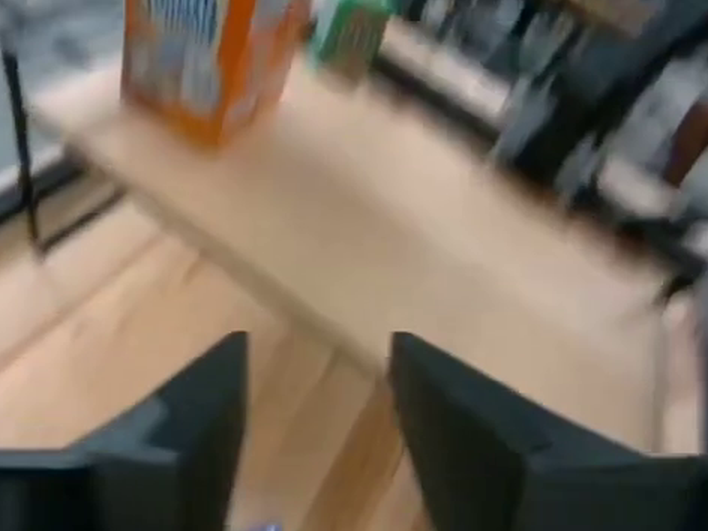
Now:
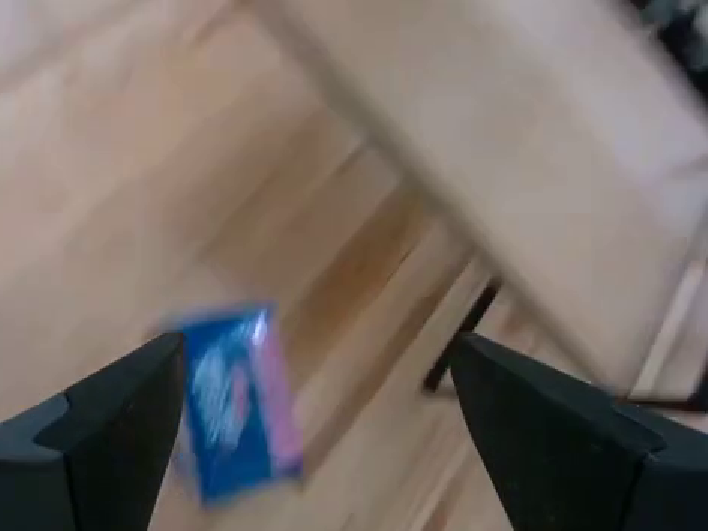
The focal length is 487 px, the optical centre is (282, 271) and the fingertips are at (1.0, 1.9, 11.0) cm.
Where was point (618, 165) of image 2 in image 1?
[557, 329]
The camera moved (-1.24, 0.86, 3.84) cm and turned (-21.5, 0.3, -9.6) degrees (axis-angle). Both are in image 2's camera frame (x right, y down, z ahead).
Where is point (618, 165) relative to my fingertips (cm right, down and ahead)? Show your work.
In image 1: (557, 329)
Lens distortion: small
With the camera's turn undone = (557, 329) rotated by (21.5, -0.3, 9.6) degrees = (558, 190)
Shift in x = 558 - 618 = -60 px
Pixels from centre = 558 - 282 = 276 px
Depth = (focal length × move right - pixels from centre × move ahead) / shift = (487 × (-1.24) - 276 × 3.84) / (-60) = (-603.88 - 1059.84) / (-60) = -1663.72 / (-60) = 27.7 cm
Right of the camera ≈ 19.4 cm
Down from the camera ≈ -6.1 cm
Offset = (right, down, depth) - fingertips = (19.4, -6.1, 27.7) - (1.0, 1.9, 11.0) = (18.4, -8.0, 16.7) cm
Between the fingers? no
